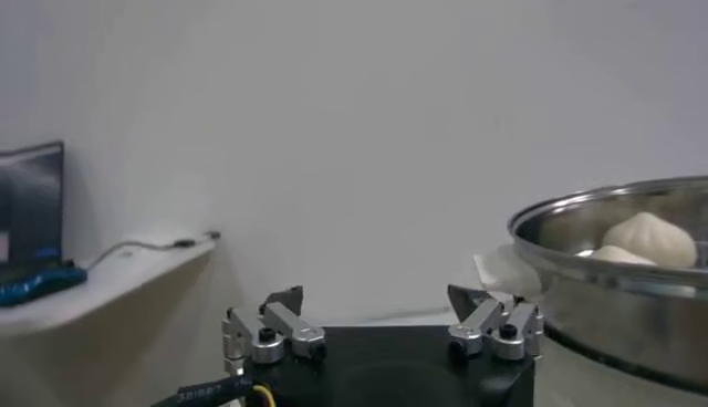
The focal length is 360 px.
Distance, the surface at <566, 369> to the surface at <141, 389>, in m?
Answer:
0.860 m
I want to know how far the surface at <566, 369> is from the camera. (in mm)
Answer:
275 mm
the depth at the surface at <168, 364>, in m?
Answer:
0.772 m
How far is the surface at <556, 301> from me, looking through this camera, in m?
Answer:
0.269 m
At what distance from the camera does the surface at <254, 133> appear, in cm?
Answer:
68.2 cm
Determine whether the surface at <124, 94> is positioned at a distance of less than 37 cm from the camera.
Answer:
nope
